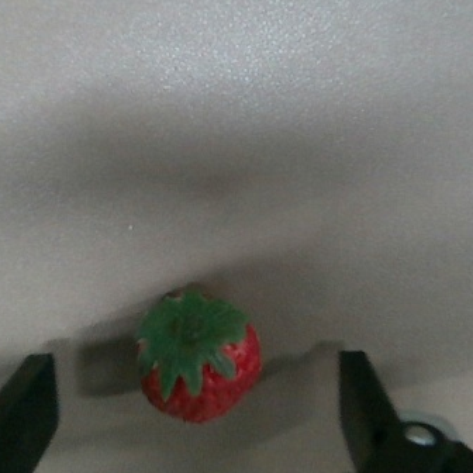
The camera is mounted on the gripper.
Looking through the wrist camera, the vertical separation between the gripper's forward line and the strawberry near x=197, y=344 is 0.7 in up.
